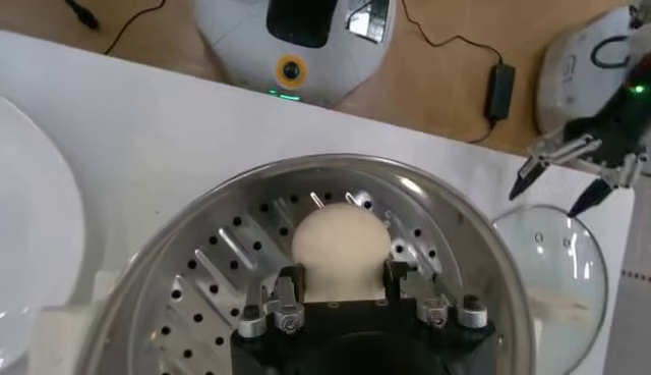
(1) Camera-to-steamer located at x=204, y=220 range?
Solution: 23.9 cm
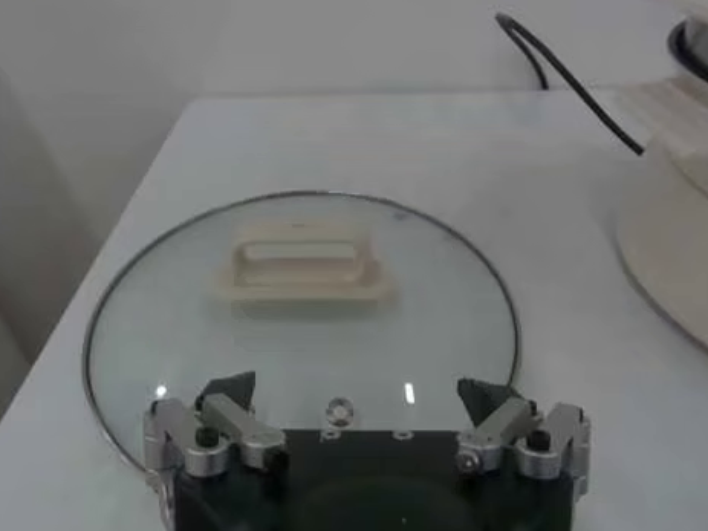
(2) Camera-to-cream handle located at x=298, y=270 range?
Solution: 30.7 cm
